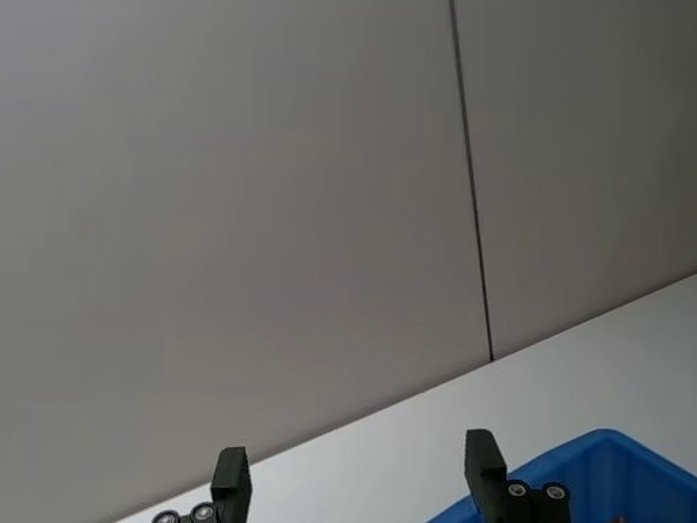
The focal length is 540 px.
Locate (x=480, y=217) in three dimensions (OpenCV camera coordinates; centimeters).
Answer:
(14.0, -4.6, 57.0)

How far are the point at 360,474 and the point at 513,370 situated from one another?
218mm

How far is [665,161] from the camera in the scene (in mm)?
661

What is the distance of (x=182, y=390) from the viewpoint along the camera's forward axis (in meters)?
0.477

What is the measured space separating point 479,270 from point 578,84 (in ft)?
0.740

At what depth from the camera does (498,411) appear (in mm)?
528

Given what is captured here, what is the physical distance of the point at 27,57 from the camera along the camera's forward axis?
374 millimetres

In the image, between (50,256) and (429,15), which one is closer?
(50,256)

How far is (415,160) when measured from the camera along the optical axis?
52.3 centimetres

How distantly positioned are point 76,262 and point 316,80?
0.249 metres

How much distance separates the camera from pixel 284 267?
49.1cm

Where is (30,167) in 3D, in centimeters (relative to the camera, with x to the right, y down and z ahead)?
(-23.4, -6.9, 38.9)

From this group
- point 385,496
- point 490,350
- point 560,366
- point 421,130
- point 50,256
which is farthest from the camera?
point 490,350

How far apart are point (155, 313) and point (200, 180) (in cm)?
11.9

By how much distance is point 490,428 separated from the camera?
505 millimetres

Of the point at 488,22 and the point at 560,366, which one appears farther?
the point at 560,366

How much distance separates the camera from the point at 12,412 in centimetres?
42.2

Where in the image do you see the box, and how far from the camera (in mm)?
(582, 450), 362 mm
